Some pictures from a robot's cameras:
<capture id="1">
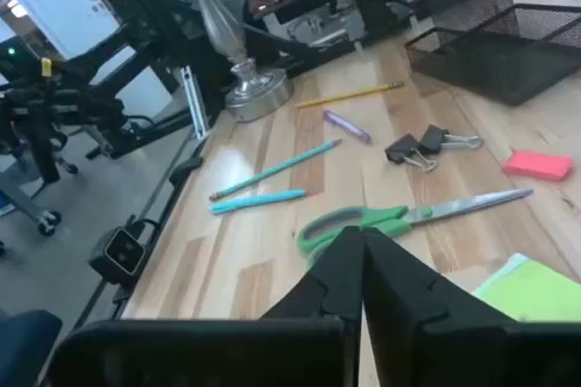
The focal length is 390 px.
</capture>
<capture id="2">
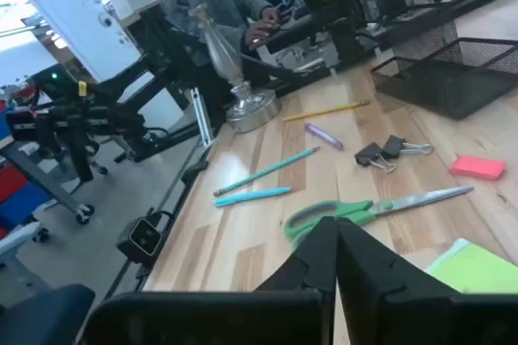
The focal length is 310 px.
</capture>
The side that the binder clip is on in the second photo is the right.
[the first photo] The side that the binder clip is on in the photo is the right.
